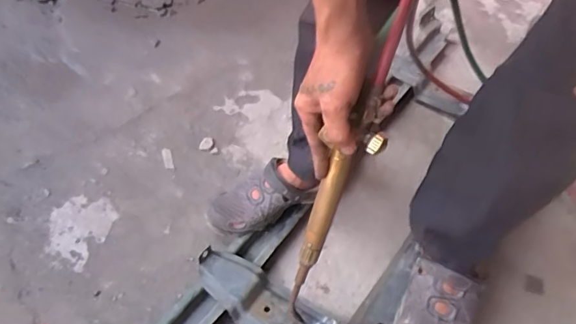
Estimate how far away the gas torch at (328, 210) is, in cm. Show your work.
Opposite edges: (379, 101), (289, 300)
Actual size ≈ 25.6 cm
Size in the image = √((379 - 289)² + (300 - 101)²) = 218 px
Focal length ≈ 500 px
Depth = focal length × actual size / size in the image = 500 × 25.6 / 218 = 58.7 cm
